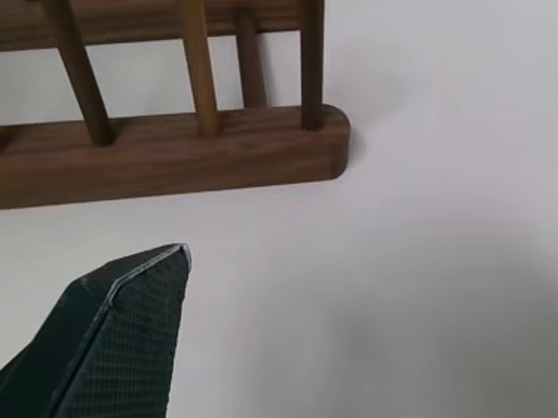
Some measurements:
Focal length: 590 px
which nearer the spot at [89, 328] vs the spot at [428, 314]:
spot at [89, 328]
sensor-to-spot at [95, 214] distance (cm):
21.2
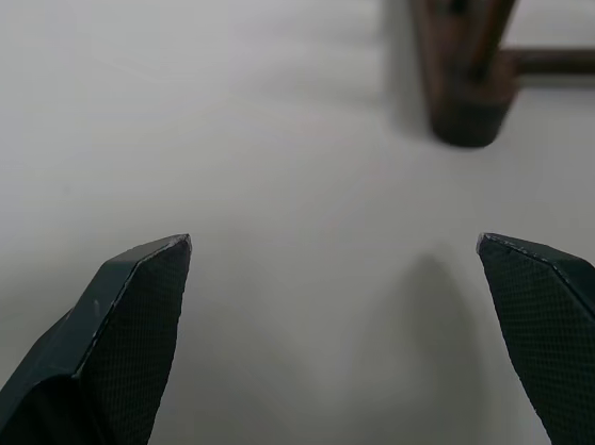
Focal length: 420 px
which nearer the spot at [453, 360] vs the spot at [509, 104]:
spot at [453, 360]
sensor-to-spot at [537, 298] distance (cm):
7.8
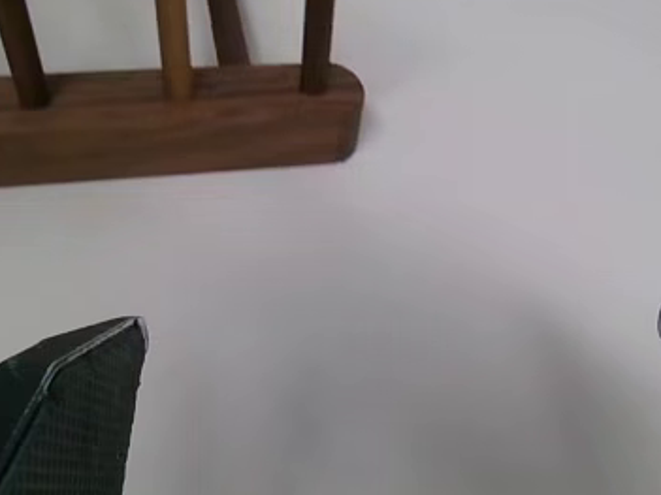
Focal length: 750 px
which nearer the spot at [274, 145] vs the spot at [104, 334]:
spot at [104, 334]
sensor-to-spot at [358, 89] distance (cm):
20.4
